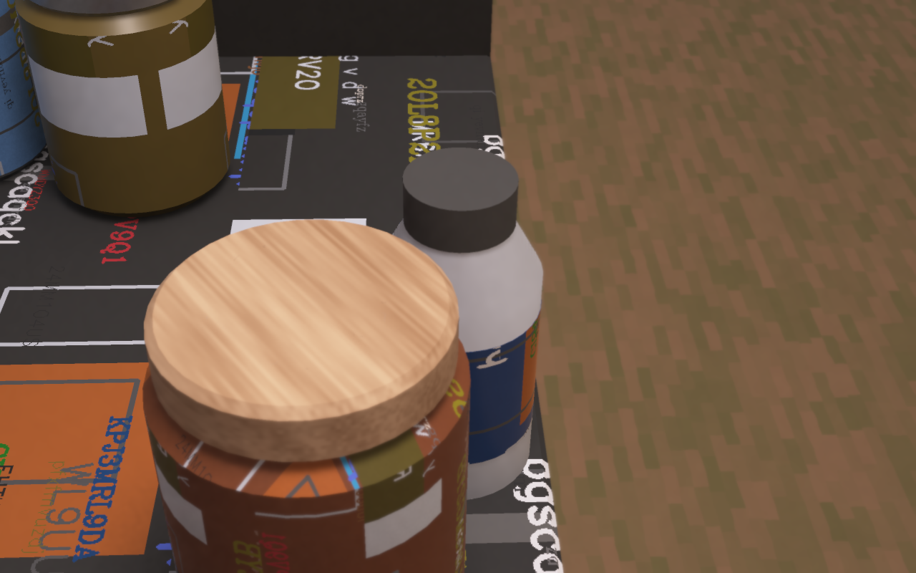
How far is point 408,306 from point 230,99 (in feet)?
1.022

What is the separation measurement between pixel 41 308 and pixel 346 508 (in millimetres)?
220

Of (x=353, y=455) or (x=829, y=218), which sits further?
(x=829, y=218)

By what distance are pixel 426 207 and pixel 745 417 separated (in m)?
1.243

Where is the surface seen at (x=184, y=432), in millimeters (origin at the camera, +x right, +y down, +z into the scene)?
(-55, 30, 240)

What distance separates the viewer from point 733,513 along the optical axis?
4.431 feet

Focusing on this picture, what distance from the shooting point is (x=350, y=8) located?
0.684m

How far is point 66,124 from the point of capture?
1.419 feet

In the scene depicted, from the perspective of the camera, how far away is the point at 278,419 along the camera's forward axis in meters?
0.224

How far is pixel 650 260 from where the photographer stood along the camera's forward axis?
1725 mm

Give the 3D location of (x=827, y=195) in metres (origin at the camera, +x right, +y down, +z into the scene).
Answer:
(0.579, -0.142, 1.866)

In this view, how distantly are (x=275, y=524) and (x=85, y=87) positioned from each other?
23.6 cm

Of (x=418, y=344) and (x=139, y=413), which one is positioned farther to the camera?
(x=139, y=413)

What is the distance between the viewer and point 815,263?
67.97 inches

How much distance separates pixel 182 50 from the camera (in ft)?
1.392

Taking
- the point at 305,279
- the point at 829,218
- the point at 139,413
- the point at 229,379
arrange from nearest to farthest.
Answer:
the point at 229,379
the point at 305,279
the point at 139,413
the point at 829,218

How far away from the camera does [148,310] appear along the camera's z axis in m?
0.248

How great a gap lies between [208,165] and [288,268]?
0.704 feet

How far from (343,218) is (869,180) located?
1.610 metres

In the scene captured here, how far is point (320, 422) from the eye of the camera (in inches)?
8.85

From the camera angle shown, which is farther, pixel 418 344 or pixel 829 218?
pixel 829 218

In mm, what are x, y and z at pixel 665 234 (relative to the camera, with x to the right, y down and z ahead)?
(309, -77, 1776)

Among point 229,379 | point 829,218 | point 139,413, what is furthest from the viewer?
point 829,218
